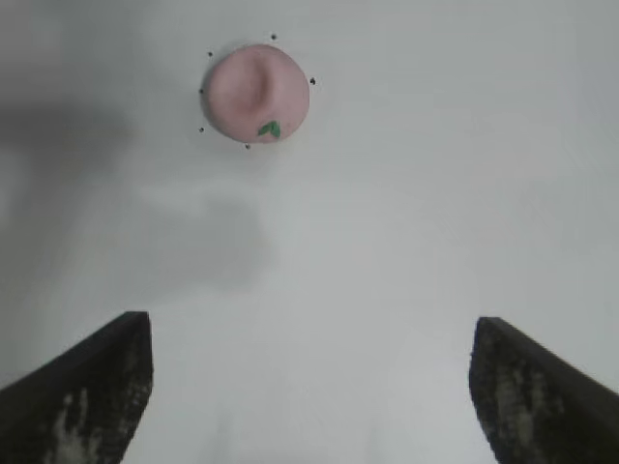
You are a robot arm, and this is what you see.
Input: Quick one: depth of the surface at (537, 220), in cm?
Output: Around 33.5 cm
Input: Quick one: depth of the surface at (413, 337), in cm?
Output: Around 31.9 cm
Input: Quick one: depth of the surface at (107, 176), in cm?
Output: Around 32.9 cm
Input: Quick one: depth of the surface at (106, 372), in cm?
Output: Around 9.6 cm
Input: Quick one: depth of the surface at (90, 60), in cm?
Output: Around 34.4 cm
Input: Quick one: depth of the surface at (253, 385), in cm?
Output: Around 31.0 cm
